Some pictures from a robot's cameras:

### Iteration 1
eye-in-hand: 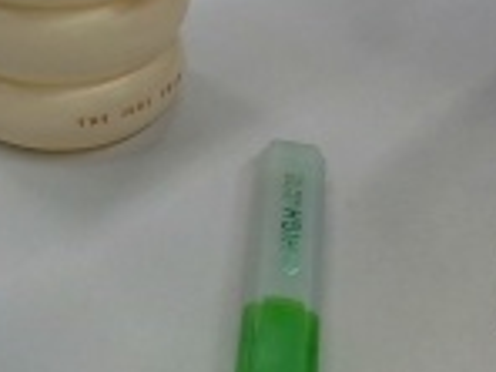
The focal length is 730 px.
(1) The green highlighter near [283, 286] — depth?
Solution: 235 millimetres
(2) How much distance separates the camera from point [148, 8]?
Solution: 256 millimetres
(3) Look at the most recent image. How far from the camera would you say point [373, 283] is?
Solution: 259 millimetres

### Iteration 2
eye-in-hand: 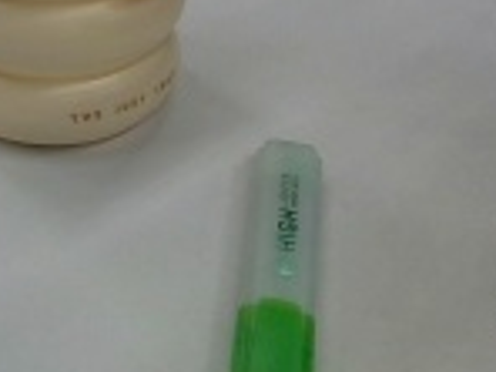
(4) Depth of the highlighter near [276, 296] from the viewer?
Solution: 230 millimetres
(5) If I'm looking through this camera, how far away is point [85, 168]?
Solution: 277 millimetres
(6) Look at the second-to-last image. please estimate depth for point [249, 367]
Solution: 214 millimetres
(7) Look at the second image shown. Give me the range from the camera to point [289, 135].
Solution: 310 millimetres
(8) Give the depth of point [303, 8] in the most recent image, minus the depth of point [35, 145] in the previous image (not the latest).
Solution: 113 millimetres
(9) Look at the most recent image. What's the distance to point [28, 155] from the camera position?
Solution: 277 millimetres
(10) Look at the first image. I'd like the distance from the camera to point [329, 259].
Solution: 264 millimetres
